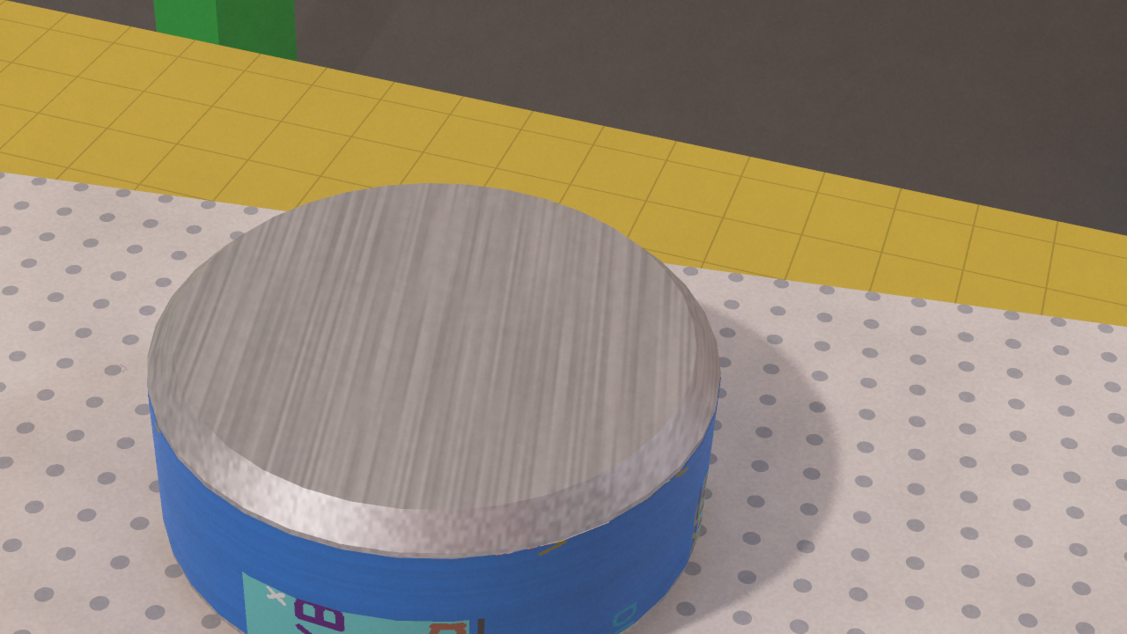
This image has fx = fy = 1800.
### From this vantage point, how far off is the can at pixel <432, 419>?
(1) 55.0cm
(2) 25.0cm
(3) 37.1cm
(2) 25.0cm

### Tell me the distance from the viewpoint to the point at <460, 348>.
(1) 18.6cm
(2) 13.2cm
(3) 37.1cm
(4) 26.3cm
(4) 26.3cm

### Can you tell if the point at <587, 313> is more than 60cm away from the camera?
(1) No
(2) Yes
(1) No

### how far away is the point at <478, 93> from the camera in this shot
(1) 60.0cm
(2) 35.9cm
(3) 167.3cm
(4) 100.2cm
(3) 167.3cm

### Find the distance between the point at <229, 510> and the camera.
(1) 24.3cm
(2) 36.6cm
(1) 24.3cm

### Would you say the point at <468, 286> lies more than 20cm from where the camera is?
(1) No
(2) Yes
(2) Yes

